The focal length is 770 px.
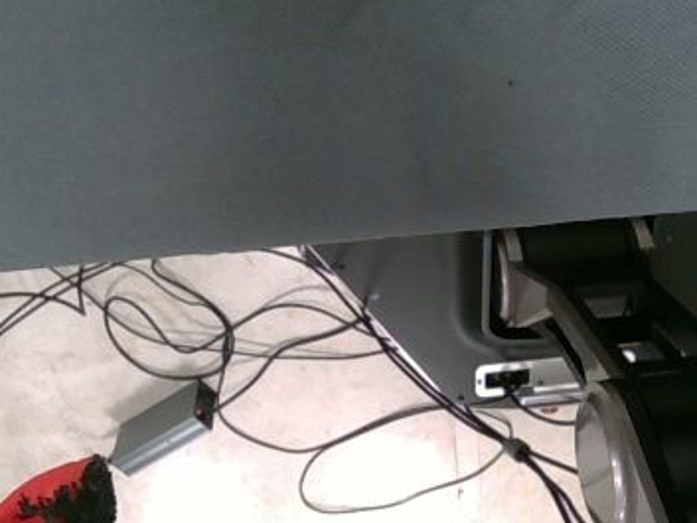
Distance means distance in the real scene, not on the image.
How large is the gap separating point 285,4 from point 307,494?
1485 millimetres

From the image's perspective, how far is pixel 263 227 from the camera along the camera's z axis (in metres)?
0.21

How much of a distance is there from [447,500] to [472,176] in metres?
1.49

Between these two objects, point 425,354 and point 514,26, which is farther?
point 425,354

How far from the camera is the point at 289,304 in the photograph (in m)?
1.31

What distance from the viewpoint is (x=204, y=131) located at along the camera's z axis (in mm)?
198

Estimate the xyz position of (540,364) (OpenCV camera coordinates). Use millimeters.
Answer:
(246, 132, 974)

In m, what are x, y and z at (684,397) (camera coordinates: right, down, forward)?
(0.224, 0.091, 0.501)

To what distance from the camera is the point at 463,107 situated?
7.80 inches

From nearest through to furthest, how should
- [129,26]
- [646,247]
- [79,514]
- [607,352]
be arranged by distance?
[79,514] < [129,26] < [607,352] < [646,247]

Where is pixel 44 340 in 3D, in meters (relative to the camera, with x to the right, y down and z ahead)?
(-0.525, 0.137, 1.328)

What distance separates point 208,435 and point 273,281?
381 millimetres

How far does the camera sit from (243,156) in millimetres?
202

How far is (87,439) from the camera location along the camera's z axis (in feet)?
4.80

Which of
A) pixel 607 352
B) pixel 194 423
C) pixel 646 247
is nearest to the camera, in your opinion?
pixel 607 352

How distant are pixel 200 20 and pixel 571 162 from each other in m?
0.10

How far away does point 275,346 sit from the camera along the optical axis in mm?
1352

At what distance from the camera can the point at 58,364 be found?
4.453ft

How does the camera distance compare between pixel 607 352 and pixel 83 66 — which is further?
pixel 607 352

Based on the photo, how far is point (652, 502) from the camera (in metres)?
0.45

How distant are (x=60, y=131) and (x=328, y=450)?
135.9 cm

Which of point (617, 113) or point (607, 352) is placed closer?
point (617, 113)

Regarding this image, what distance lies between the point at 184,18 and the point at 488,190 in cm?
9.0
